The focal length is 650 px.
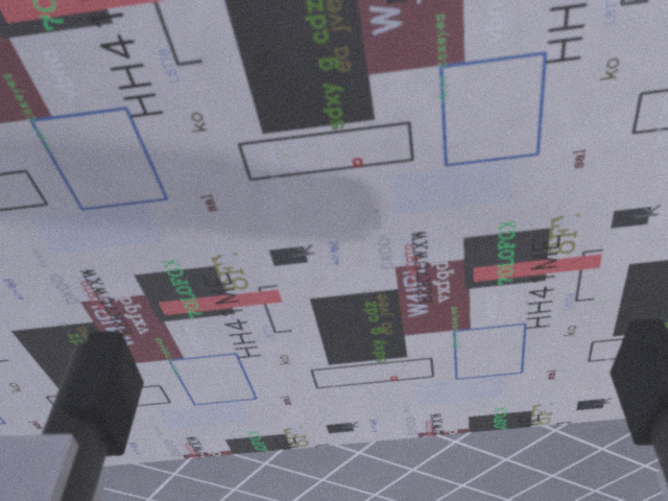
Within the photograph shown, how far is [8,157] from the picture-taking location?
0.154 meters

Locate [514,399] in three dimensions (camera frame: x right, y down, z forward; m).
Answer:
(0.063, 0.052, 0.226)

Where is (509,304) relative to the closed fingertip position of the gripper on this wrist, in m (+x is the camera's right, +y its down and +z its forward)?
(0.043, -0.007, 0.046)

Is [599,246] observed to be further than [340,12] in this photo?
Yes

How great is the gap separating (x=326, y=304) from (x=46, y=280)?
0.078 metres

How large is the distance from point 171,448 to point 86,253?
104 mm

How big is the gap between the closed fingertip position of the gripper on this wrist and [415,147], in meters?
0.048

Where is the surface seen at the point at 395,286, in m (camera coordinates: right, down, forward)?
(0.017, 0.010, 0.185)

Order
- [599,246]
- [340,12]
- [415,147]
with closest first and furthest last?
[340,12] → [415,147] → [599,246]

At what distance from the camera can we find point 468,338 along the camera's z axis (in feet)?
0.662

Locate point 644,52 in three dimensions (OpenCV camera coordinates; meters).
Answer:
(0.065, -0.041, 0.134)

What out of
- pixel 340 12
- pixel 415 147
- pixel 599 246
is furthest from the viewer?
pixel 599 246

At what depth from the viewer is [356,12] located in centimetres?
12.8

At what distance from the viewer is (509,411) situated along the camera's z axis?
23.2 cm

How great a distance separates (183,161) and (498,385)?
0.131 metres

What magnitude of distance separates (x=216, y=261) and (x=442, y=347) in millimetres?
76

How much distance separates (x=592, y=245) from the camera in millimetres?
173

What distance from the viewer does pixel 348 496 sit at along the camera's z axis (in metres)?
0.279

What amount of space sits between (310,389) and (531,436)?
0.090 meters

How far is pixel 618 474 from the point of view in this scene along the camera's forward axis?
267 mm

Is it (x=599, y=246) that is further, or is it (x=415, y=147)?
(x=599, y=246)

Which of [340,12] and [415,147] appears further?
[415,147]

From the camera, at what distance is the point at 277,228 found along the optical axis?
169 millimetres

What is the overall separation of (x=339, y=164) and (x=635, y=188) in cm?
7.4

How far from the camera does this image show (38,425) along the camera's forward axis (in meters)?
0.237
